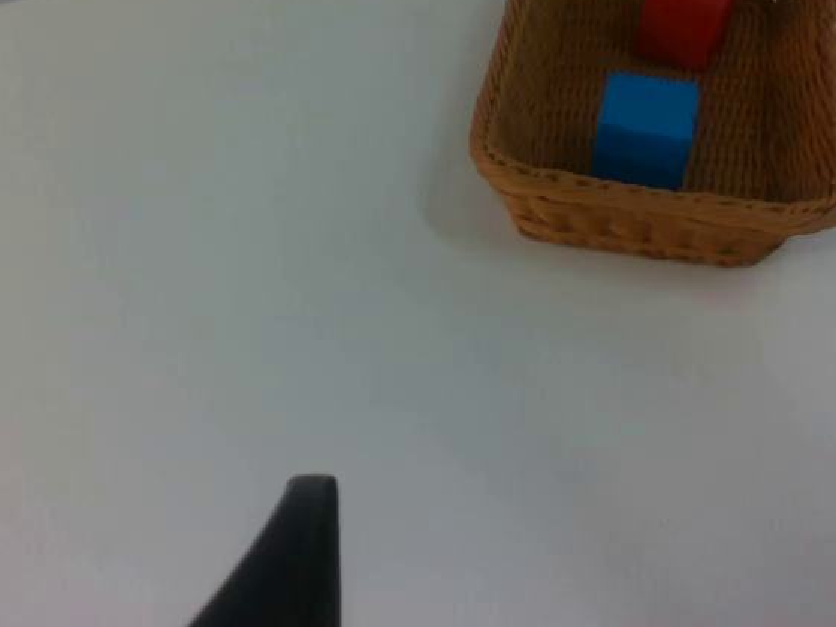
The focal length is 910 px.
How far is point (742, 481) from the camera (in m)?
0.425
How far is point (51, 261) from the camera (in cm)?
52.6
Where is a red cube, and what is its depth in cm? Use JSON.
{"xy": [690, 8], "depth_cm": 56.2}
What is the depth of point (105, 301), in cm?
50.5
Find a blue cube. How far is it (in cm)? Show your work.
Position in the image: (645, 130)
Edge pixels: (597, 123), (693, 137)
Apparent size = sqrt((693 - 597)^2 + (137 - 123)^2) = 97 px
True size: about 4.9 cm
Distance = focal length * true size / apparent size = 910 * 4.9 / 97 = 46.0 cm
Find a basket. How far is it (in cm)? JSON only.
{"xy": [627, 223], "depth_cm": 47.8}
